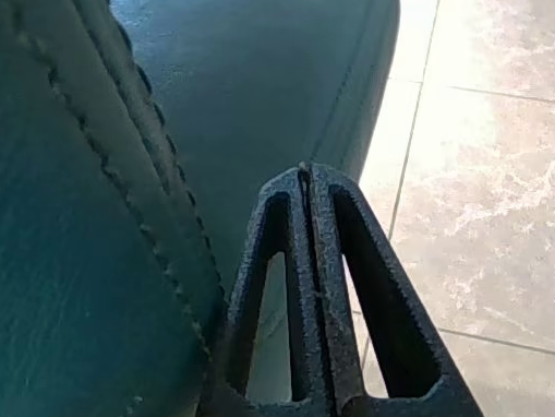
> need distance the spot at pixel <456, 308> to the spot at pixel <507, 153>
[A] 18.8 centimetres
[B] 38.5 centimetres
[B]
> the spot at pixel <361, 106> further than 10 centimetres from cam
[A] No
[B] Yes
[B]
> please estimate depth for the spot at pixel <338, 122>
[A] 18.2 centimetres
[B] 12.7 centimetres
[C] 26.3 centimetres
[A]
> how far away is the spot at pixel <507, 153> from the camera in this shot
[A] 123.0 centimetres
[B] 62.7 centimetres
[A]
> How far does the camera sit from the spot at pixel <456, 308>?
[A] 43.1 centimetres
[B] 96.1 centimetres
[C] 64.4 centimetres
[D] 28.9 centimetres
[B]
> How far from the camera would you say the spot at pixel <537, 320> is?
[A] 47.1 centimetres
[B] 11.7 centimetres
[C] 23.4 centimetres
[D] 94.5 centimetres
[D]
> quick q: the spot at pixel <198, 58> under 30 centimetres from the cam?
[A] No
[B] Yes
[B]
